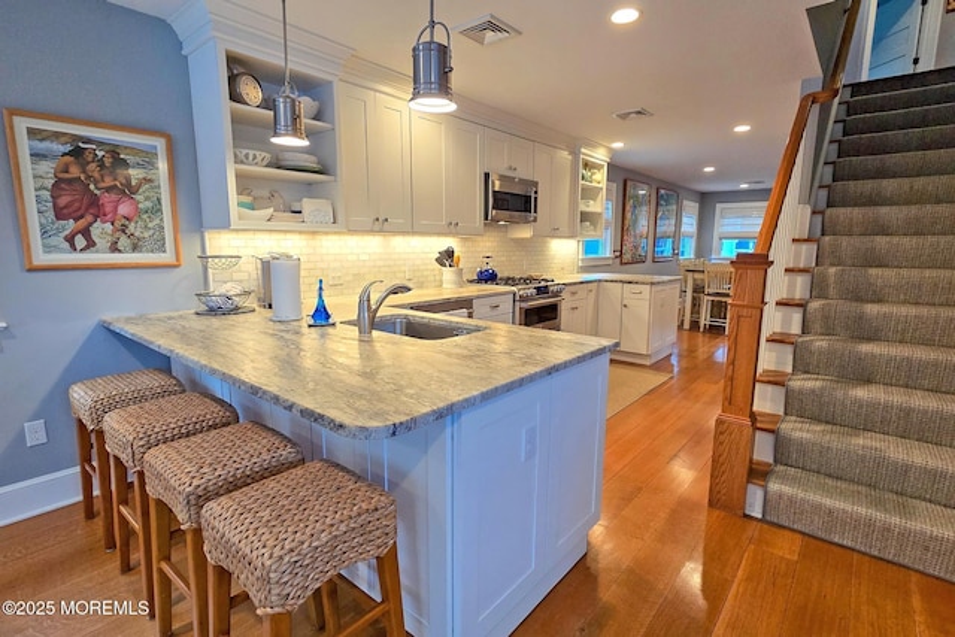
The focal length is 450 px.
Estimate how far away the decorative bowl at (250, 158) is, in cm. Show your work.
Edge pixels: (234, 154), (272, 158)
Real span ≈ 21.4 cm
Span in pixels = √((272 - 234)² + (158 - 154)²) = 38 px
Depth = focal length × real span / span in pixels = 450 × 21.4 / 38 = 253.4 cm
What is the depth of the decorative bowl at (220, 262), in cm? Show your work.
Edge pixels: (197, 257), (242, 257)
Real span ≈ 25.9 cm
Span in pixels = 242 - 197 = 45 px
Depth = focal length × real span / span in pixels = 450 × 25.9 / 45 = 259.0 cm
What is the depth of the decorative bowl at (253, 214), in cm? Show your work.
Edge pixels: (237, 213), (273, 213)
Real span ≈ 20.3 cm
Span in pixels = 273 - 237 = 36 px
Depth = focal length × real span / span in pixels = 450 × 20.3 / 36 = 253.8 cm
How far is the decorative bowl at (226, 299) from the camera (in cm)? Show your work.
Edge pixels: (195, 297), (251, 292)
Real span ≈ 29.4 cm
Span in pixels = √((251 - 195)² + (297 - 292)²) = 56 px
Depth = focal length × real span / span in pixels = 450 × 29.4 / 56 = 236.2 cm
